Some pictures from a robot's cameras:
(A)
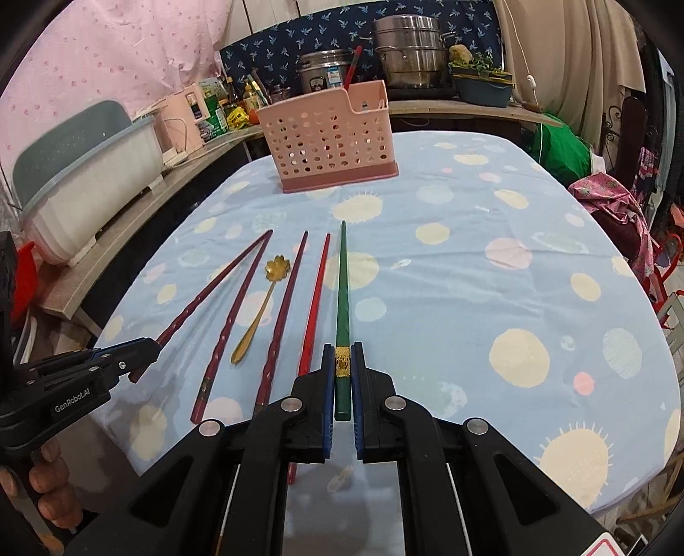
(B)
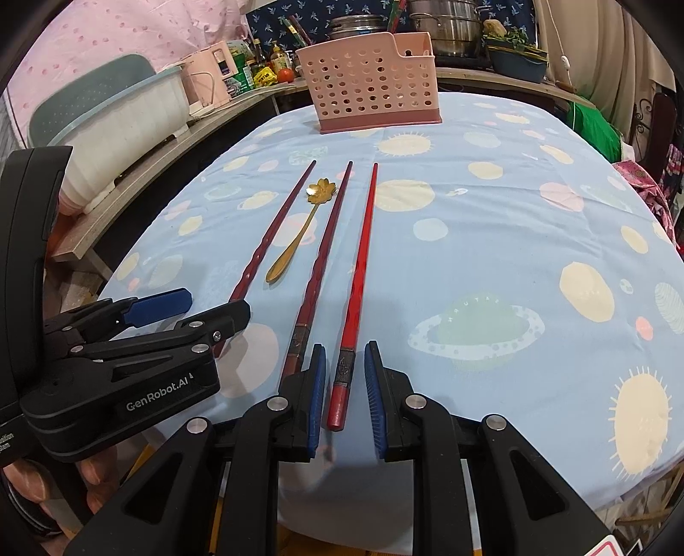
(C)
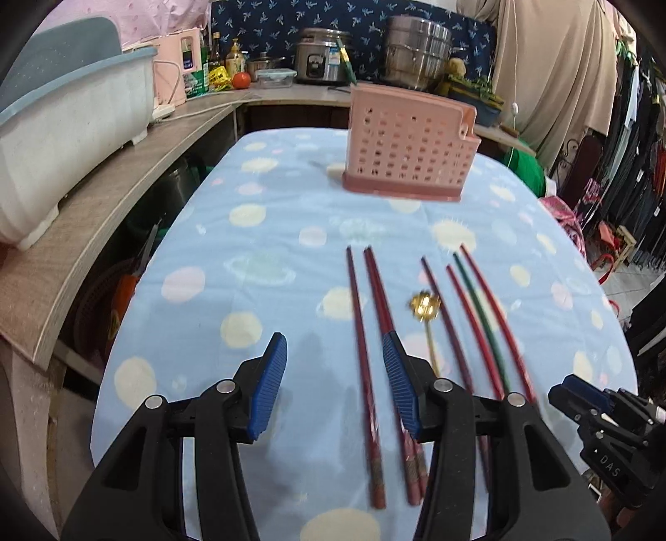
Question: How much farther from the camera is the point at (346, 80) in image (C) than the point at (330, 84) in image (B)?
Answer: 562 mm.

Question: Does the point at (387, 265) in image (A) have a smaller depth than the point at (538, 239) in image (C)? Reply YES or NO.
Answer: YES.

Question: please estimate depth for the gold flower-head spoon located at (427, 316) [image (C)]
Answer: 215 mm.

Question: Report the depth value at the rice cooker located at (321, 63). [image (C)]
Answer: 741 mm.

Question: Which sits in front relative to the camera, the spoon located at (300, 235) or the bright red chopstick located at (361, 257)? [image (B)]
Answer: The bright red chopstick.

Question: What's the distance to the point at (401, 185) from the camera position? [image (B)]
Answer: 216 mm.

